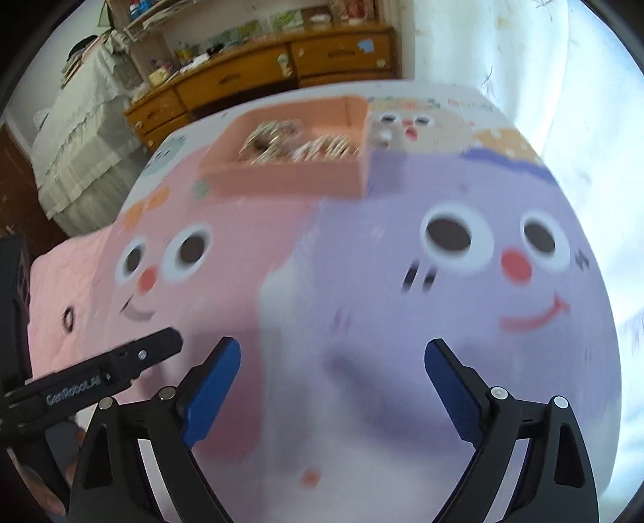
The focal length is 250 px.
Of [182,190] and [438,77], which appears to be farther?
[438,77]

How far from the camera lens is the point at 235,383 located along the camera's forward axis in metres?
0.165

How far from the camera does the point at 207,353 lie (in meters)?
0.178

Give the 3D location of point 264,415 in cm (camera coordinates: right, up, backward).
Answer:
(-4.8, -9.9, -15.2)

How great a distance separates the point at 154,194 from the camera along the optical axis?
0.985 ft

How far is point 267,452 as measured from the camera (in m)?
0.140

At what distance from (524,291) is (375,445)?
0.163 meters

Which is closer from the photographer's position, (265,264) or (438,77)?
(265,264)

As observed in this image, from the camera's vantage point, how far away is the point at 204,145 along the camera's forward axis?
13.05 inches

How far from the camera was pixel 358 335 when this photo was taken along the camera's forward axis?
16.7 cm

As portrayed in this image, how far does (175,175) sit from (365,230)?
319mm

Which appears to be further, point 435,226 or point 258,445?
point 435,226

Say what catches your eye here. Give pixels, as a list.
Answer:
- white-draped bed [81, 133]

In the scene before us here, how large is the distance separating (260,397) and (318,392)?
0.043 metres

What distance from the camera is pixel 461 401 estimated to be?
0.241 feet

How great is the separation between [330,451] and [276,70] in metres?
1.002

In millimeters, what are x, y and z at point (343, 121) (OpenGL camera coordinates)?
(14, 196, -267)

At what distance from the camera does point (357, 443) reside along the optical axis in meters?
0.136
